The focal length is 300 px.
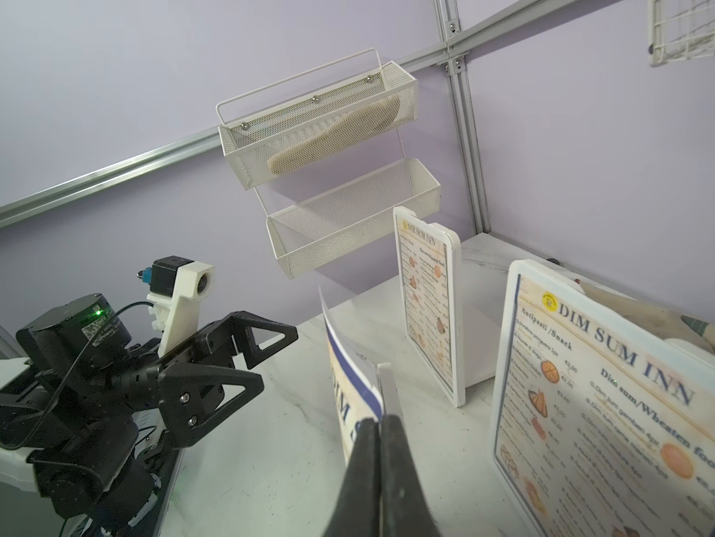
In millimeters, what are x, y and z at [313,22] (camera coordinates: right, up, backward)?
(-78, 423, -552)

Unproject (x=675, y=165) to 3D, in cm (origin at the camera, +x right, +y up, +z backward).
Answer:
(38.2, 11.5, -33.2)

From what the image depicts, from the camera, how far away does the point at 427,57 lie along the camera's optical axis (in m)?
0.602

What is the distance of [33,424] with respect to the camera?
0.306 metres

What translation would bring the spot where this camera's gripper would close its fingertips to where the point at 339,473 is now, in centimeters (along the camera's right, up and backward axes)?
(-2.8, -18.5, -27.9)

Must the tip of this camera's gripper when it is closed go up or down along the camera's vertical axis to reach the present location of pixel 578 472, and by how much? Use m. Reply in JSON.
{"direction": "down", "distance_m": 0.081}

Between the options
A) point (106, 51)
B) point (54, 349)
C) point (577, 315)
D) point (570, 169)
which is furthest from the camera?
point (106, 51)

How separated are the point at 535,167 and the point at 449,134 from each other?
21.7 cm

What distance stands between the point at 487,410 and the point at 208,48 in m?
0.689

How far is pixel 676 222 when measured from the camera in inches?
13.80

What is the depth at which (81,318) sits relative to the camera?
29.6 cm

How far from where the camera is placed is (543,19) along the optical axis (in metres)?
0.419

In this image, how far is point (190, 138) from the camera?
0.555 m

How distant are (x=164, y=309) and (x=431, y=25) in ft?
2.202

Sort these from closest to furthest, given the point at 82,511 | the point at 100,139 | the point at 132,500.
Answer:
the point at 82,511, the point at 132,500, the point at 100,139

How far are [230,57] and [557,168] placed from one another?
0.602m

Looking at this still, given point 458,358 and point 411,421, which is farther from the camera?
point 411,421

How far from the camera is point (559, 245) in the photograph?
1.807ft

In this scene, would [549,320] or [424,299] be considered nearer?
[549,320]

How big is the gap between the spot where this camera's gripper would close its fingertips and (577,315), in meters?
0.160

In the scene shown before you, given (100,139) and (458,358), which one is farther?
(100,139)

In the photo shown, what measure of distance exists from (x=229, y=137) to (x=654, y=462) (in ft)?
2.008

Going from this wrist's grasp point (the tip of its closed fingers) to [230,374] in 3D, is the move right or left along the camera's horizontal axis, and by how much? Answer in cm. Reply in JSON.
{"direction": "left", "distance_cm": 11.7}

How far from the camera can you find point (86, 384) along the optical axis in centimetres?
30.7

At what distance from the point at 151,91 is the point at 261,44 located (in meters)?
0.203

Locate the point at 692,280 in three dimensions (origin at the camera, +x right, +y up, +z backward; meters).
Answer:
(0.430, -0.014, -0.356)

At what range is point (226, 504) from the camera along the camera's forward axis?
1.307 ft
